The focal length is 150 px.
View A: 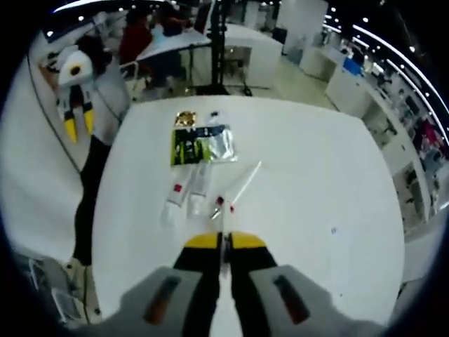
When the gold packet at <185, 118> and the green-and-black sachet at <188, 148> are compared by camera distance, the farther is the gold packet.
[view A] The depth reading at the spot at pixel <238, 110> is 17.5 inches.
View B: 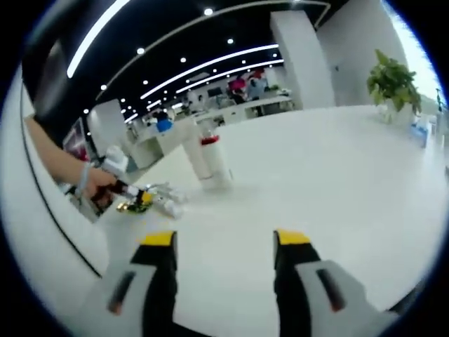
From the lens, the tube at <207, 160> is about 12.9 inches away.
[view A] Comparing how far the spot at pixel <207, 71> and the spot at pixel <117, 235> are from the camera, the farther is the spot at pixel <207, 71>.
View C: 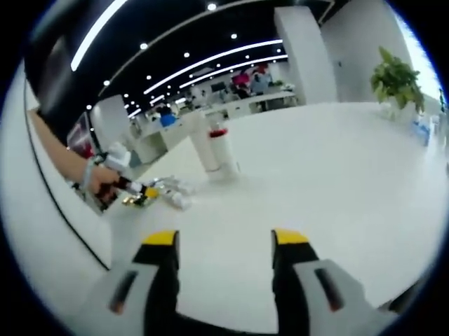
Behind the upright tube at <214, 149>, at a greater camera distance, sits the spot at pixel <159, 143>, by 134.0 inches.
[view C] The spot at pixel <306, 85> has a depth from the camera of 79.0 inches.
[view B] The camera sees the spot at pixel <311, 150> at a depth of 15.4 inches.
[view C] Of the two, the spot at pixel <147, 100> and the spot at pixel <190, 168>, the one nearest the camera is the spot at pixel <190, 168>.
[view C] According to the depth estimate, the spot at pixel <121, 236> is 10.8 inches from the camera.
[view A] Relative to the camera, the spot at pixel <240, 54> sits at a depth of 59.4 inches.
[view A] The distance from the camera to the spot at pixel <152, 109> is 17.1 inches.
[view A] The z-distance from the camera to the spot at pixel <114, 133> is 15.0 inches.
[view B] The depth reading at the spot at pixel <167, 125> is 116.5 inches.
